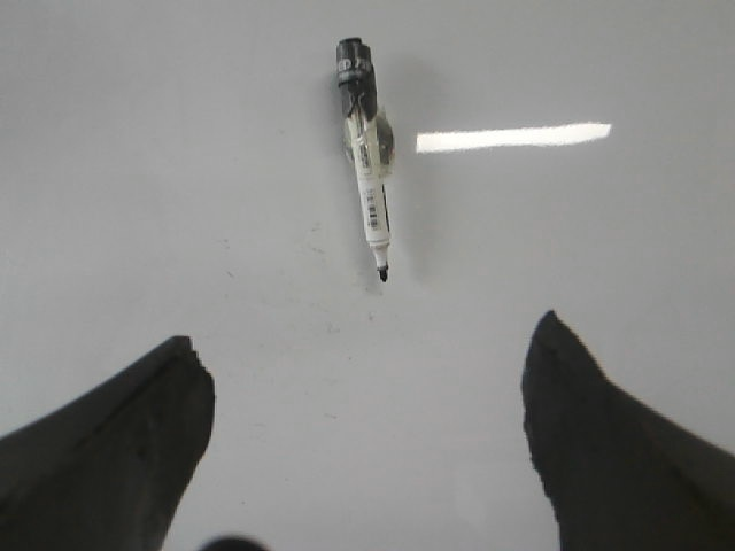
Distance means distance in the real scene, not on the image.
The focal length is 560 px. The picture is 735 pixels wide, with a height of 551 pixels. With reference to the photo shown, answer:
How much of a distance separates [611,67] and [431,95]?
104mm

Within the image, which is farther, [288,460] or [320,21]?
[288,460]

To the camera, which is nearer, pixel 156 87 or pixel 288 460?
pixel 156 87

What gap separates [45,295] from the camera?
14.26 inches

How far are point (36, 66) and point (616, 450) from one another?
0.377 metres

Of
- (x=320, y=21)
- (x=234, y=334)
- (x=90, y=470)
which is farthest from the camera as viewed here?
(x=234, y=334)

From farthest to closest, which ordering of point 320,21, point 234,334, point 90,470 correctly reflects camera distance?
point 234,334 > point 320,21 > point 90,470

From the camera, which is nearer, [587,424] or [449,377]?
[587,424]

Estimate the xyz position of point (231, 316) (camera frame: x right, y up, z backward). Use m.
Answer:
(-0.087, -0.041, -0.359)

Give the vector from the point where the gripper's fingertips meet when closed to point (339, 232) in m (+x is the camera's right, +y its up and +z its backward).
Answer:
(-0.018, 0.045, -0.233)

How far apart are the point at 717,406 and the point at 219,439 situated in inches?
12.35

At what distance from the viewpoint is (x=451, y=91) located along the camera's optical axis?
0.335 m

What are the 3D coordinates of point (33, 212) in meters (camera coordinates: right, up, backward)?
(-0.208, 0.024, -0.355)

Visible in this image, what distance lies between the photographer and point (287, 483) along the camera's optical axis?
0.371m

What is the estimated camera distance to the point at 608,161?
13.28 inches

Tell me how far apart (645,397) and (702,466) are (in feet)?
1.051

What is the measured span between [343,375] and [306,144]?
147 millimetres

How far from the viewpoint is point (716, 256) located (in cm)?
34.4

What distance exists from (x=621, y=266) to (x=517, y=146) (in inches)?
3.84

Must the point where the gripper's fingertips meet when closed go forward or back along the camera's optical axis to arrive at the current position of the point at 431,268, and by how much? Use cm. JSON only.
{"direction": "forward", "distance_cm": 23.4}

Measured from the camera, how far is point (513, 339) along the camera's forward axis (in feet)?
1.162

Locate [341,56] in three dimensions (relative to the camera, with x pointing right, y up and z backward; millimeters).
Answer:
(-15, 107, -311)

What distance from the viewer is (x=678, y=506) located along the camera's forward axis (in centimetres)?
6.5

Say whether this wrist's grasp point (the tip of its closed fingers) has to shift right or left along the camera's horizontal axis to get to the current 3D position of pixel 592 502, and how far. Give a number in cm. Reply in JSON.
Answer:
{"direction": "right", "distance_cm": 3.5}

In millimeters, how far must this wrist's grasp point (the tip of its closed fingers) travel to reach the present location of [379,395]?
252

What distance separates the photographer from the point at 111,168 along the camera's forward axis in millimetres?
349

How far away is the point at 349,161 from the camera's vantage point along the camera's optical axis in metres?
0.338
